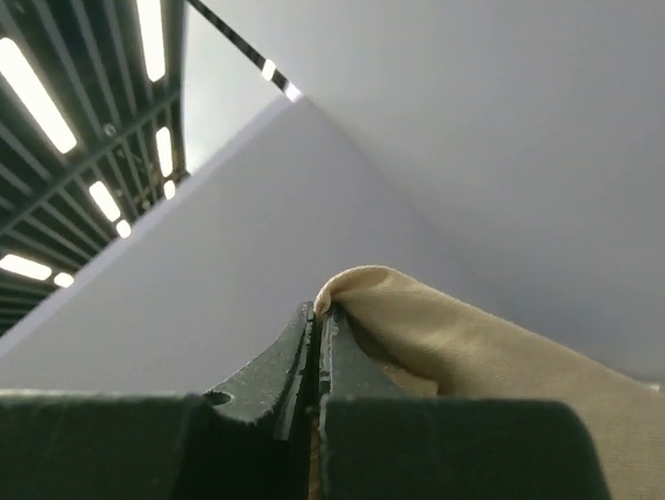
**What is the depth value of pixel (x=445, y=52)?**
0.620 m.

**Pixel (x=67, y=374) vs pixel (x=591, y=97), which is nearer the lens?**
Pixel (x=591, y=97).

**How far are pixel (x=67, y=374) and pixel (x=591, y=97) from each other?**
0.869 m.

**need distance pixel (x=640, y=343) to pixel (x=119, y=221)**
4.411 m.

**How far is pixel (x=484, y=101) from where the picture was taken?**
0.633 m.

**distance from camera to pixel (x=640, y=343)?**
0.759 m.

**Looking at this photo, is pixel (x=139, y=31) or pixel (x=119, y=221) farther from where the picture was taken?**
Pixel (x=119, y=221).

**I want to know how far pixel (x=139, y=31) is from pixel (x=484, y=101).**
3.312 m.

